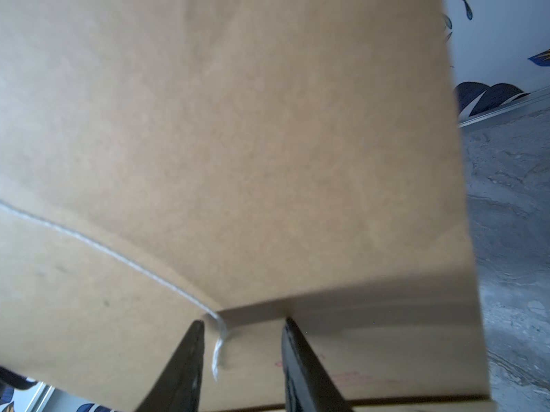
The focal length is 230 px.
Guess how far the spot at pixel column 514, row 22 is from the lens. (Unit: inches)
approx. 14.2in

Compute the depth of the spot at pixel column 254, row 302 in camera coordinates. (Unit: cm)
approx. 9.4cm

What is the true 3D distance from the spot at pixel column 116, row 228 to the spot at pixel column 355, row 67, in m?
approx. 0.075m

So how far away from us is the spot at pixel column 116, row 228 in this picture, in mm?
approx. 66mm

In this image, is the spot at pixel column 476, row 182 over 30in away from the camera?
no

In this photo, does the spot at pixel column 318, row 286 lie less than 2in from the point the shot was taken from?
no

